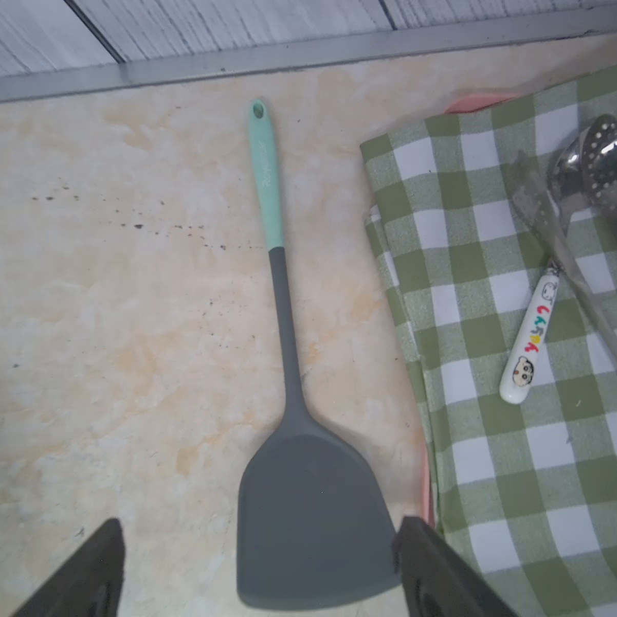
In the photo, does the spatula seen at 311,508 appear to the left of the hand?
A: Yes
B: No
B
Quick check: fingertips to the spatula seen at 311,508, along the approach axis, how far?
A: 4.6 cm
B: 8.5 cm
C: 15.6 cm
B
